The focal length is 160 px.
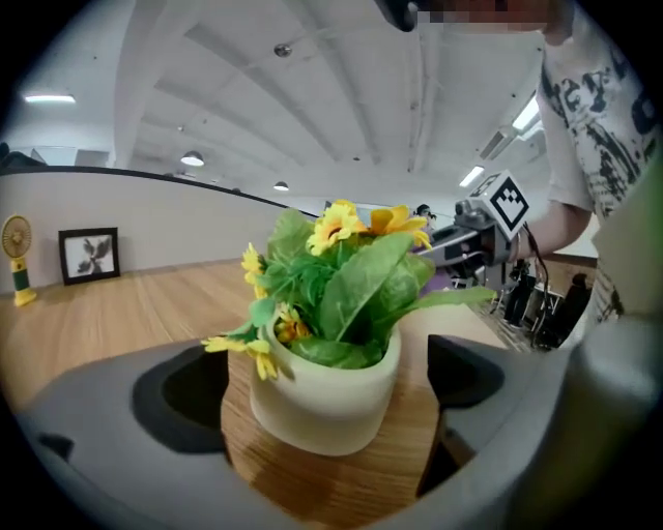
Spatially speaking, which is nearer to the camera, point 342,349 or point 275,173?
point 342,349

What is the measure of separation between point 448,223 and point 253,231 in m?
5.726

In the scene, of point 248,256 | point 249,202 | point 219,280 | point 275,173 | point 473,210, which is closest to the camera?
point 248,256

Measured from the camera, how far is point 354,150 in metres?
4.055

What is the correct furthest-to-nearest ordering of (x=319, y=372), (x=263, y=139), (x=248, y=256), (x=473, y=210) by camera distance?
(x=263, y=139), (x=473, y=210), (x=248, y=256), (x=319, y=372)

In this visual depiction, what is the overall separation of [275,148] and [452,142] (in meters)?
4.833

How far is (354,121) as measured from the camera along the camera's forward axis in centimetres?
279.8

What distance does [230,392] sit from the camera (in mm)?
93

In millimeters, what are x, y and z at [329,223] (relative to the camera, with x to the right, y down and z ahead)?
(-1, -24, 94)

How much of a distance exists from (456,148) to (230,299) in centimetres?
471.0

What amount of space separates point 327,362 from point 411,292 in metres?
0.066

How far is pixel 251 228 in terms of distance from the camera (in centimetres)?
58.5

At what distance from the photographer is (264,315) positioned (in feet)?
0.249

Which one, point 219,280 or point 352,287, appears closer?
point 352,287

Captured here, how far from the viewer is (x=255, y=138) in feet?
11.269

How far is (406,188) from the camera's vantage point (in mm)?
4569

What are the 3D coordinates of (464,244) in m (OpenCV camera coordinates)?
(0.169, -0.023, 0.163)

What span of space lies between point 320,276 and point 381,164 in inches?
228.80

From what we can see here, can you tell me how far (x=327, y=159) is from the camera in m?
4.767

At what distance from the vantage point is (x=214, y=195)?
0.413m

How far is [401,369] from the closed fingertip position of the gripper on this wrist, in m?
0.104

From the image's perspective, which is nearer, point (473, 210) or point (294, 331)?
point (294, 331)

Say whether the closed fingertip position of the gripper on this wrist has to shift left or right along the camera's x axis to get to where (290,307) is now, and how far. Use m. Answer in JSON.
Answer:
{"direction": "left", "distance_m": 0.032}

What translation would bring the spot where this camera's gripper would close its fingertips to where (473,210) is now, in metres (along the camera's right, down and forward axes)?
(0.191, -0.127, 0.058)

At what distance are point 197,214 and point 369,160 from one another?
17.840 feet

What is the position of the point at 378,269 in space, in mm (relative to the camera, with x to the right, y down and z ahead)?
(24, 3, 78)

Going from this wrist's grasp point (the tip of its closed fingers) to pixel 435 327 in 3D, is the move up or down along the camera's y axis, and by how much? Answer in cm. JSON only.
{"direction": "down", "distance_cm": 6.7}
